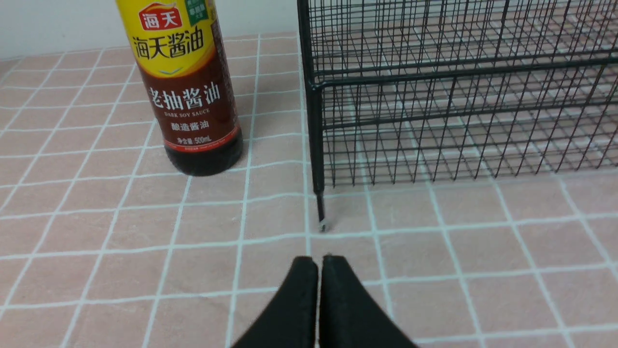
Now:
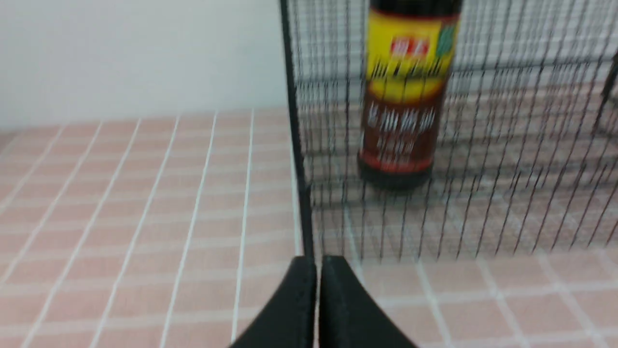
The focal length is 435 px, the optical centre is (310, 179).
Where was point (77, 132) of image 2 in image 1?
[76, 60]
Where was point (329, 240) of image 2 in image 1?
[340, 166]
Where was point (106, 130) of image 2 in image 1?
[106, 59]
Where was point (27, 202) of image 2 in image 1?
[27, 128]
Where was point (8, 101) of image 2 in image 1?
[5, 29]
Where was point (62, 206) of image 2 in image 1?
[63, 131]
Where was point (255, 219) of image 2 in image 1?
[262, 145]
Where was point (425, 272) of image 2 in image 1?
[440, 196]
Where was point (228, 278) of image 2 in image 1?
[235, 201]
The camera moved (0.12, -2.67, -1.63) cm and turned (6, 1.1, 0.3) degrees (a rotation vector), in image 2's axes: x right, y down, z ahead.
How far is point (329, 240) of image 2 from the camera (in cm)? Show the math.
Match in image 1: (340, 166)
Lens distortion: small
Corrected for the turn = (340, 166) rotated by (-6, -1.1, -0.3) degrees = (332, 211)
Parallax in y = 211 - 240 = -29 px
Pixels from centre = 211 - 179 = 32 px
Depth = (focal length * move down - pixels from centre * move ahead) / parallax = (435 * (-2.67) - 32 * (-1.63)) / (-29) = (-1161.45 - (-52.16)) / (-29) = -1109.29 / (-29) = 38.3 cm
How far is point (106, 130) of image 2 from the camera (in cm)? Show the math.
Match in image 1: (106, 59)
Lens distortion: small
Corrected for the turn = (106, 59) rotated by (-6, -1.1, -0.3) degrees = (100, 107)
Parallax in y = 107 - 130 = -23 px
Pixels from centre = 107 - 179 = -72 px
Depth = (focal length * move down - pixels from centre * move ahead) / parallax = (435 * (-2.67) - (-72) * (-1.63)) / (-23) = (-1161.45 - 117.36) / (-23) = -1278.81 / (-23) = 55.6 cm
